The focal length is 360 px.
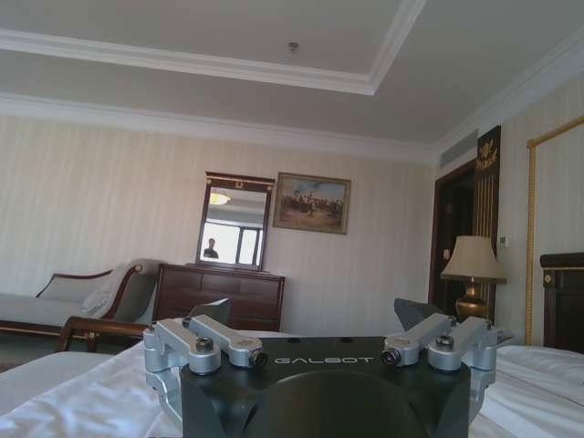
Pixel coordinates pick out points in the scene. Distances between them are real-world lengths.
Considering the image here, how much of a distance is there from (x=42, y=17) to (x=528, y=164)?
3.637m

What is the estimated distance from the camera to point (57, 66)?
3081 millimetres

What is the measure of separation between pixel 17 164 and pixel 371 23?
3752 mm

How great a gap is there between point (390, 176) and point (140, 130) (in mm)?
2754

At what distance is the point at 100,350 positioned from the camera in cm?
323.1

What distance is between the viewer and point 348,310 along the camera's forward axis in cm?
372.0

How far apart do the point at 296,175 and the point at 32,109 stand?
9.552 ft

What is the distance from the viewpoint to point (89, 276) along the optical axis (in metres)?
3.607

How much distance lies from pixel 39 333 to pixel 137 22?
2.571m

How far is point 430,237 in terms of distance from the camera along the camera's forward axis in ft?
12.682

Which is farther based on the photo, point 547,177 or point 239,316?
point 239,316

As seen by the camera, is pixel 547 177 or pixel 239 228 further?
pixel 239 228

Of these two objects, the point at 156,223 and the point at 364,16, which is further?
the point at 156,223

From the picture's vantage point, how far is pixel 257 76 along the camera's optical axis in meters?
2.973

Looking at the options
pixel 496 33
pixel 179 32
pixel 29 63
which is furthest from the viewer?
pixel 29 63

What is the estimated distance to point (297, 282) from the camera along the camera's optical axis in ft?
12.260

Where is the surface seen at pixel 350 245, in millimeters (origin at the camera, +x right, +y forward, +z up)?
(616, 3818, -234)

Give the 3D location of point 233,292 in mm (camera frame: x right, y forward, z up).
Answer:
(-535, 3235, -625)

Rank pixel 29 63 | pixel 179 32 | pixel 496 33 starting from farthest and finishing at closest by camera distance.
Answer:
pixel 29 63 → pixel 179 32 → pixel 496 33

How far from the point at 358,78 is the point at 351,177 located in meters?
1.165

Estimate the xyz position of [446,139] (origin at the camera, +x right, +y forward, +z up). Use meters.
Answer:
(1.573, 3.662, 0.856)

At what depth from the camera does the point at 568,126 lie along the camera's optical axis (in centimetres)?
211.2

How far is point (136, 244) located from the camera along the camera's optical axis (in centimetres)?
370.8
